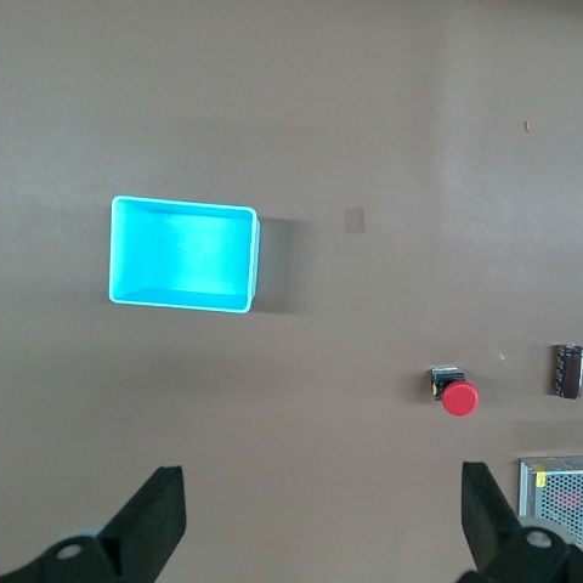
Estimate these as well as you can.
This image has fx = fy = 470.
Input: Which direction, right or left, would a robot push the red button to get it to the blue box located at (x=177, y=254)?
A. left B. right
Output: A.
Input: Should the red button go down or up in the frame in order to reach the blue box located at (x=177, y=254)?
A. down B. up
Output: B.
